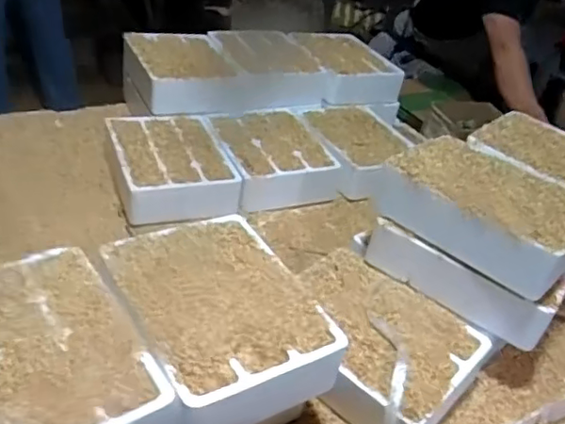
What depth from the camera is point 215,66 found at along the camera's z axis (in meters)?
1.14

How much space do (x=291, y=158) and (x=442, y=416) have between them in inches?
19.57

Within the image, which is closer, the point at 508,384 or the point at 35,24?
the point at 508,384

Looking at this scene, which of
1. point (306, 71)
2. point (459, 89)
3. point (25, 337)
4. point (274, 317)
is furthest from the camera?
point (459, 89)

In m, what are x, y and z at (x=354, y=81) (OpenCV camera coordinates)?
(0.146, -0.264, 1.207)

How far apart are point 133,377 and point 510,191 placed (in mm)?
486

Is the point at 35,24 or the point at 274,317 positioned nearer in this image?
the point at 274,317

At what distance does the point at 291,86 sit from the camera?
1171 millimetres

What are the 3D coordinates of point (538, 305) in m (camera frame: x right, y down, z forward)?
(0.295, 0.108, 0.687)

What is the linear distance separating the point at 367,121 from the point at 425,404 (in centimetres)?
68.8

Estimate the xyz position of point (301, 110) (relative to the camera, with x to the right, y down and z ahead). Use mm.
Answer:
(39, -204, 1203)

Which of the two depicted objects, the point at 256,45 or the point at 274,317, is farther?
the point at 256,45

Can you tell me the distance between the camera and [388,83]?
1261mm

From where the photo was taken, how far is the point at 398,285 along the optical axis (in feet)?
2.58

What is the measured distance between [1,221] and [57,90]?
6.575 ft

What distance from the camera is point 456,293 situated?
745 millimetres

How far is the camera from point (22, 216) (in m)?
0.92

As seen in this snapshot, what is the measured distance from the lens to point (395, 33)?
170.4 cm

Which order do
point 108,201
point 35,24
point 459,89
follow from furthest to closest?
point 35,24 → point 459,89 → point 108,201

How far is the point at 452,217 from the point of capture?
0.71 metres

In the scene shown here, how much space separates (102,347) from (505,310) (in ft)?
1.51

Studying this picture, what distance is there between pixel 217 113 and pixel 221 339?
0.64 m

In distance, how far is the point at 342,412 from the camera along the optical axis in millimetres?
705
